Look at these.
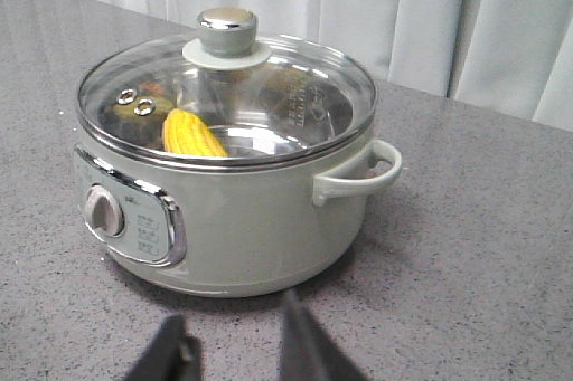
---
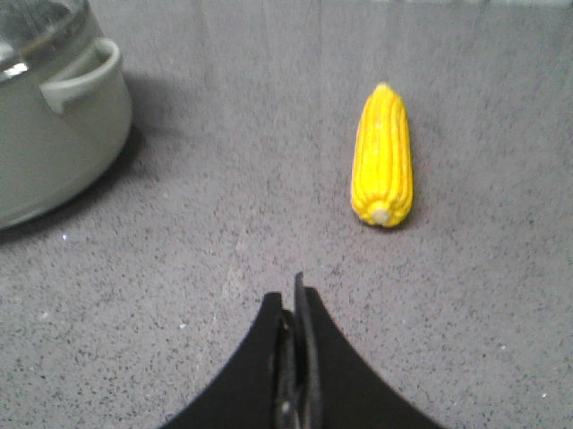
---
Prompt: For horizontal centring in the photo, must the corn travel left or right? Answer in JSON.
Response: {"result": "left"}

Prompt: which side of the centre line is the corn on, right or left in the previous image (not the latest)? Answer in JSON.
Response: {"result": "left"}

